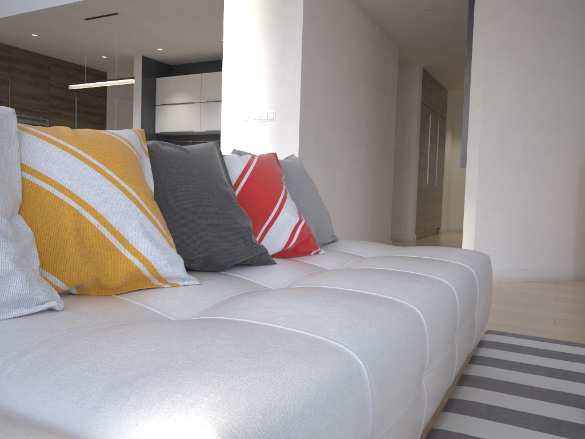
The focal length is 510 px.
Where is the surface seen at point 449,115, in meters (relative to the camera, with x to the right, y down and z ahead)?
(2.79, -1.85, 9.02)

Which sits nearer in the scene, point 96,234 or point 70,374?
point 70,374

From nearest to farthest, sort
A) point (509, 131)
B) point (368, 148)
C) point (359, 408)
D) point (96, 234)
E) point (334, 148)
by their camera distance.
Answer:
point (359, 408)
point (96, 234)
point (509, 131)
point (334, 148)
point (368, 148)

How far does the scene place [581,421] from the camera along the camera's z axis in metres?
1.51

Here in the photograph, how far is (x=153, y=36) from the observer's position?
20.3ft

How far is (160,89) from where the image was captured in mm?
7322

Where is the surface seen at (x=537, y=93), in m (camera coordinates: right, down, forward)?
(1.96, -1.01, 4.05)

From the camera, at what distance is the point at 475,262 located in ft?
6.86

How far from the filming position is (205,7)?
16.8ft

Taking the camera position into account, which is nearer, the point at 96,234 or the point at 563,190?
the point at 96,234

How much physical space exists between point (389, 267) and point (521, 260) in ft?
9.31

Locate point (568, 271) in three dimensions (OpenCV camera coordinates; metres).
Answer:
(2.31, 0.43, 4.23)

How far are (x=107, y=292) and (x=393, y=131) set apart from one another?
214 inches

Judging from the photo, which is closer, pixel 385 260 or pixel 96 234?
pixel 96 234

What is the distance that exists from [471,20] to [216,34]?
122 inches

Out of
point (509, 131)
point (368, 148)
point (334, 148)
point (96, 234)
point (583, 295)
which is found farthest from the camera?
point (368, 148)

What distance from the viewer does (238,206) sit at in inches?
61.1

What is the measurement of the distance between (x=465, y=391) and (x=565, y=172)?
3.12 m

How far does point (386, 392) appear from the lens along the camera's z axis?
92cm

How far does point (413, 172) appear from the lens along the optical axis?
7167mm

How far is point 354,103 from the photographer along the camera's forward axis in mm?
4965

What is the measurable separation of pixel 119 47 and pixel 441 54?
4248 mm

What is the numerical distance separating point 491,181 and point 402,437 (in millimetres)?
3313
